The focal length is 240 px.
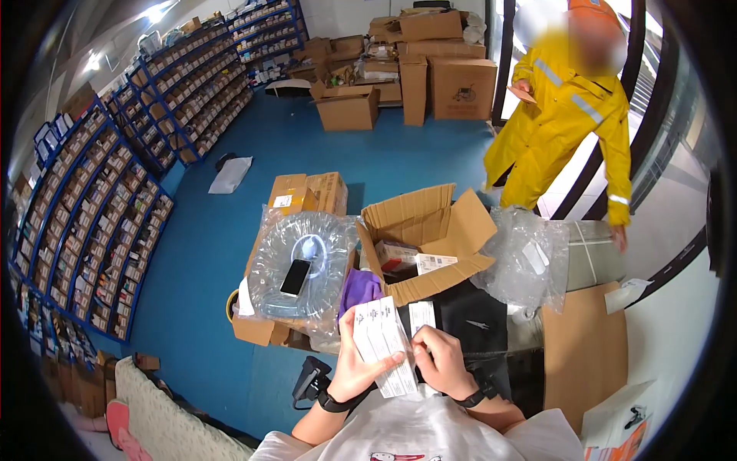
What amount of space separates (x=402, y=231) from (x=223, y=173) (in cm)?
223.4

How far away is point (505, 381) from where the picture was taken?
235 mm

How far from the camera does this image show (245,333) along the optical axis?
87.2 centimetres

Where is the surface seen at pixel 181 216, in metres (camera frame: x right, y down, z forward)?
(-2.022, -0.023, 1.998)

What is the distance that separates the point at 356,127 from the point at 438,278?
2.290 metres

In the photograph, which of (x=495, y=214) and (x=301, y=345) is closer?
(x=495, y=214)

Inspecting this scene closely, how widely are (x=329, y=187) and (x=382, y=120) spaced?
146.3 cm

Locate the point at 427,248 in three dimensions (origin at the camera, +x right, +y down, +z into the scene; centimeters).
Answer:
(21.3, 10.5, 80.7)

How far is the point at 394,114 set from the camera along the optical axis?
2.445 m

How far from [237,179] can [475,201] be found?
238.6cm

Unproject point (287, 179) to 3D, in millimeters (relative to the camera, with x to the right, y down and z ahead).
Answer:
(-541, -265, 1543)

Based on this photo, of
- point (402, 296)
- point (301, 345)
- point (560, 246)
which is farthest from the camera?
point (301, 345)

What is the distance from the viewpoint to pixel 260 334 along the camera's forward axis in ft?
2.836

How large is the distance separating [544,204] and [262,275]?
208.9 cm

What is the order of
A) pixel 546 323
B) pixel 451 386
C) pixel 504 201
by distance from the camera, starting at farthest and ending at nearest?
pixel 504 201
pixel 546 323
pixel 451 386

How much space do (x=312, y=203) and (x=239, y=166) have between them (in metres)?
1.520

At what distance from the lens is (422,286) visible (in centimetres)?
51.9

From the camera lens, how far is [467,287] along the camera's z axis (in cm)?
69.4

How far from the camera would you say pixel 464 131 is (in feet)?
7.523

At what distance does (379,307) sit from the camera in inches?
11.97

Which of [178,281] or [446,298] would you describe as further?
[178,281]

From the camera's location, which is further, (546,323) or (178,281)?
(178,281)

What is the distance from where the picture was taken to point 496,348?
581 mm
